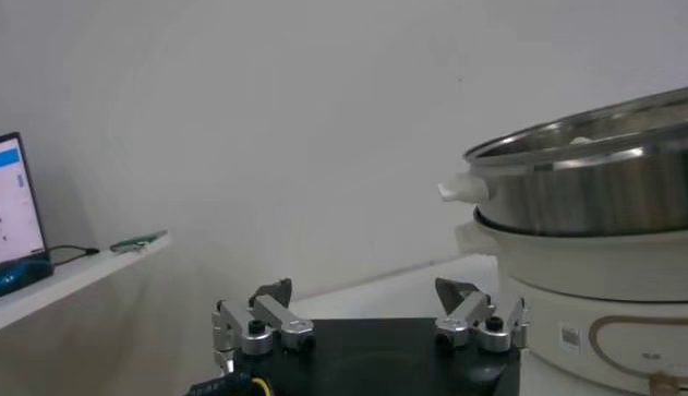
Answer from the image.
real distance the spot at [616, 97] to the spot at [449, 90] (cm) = 29.5
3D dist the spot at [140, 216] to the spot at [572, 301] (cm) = 77.9
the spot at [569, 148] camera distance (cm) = 27.5
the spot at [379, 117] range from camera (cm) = 68.5
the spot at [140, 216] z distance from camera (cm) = 75.9
